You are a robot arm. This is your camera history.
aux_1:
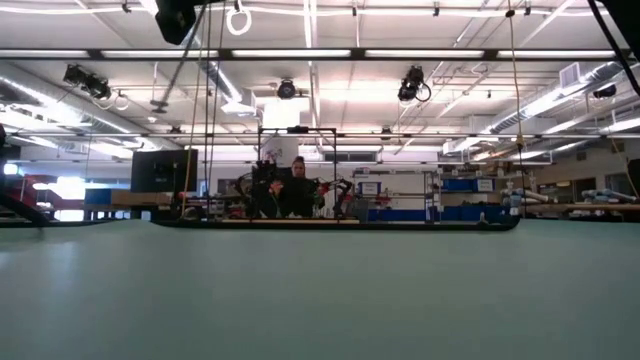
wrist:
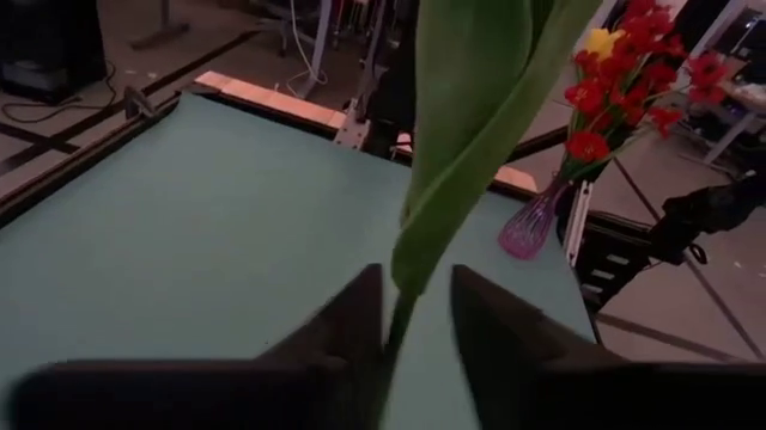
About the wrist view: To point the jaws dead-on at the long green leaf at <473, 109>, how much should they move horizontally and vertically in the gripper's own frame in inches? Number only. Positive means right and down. [0.3, -1.9]
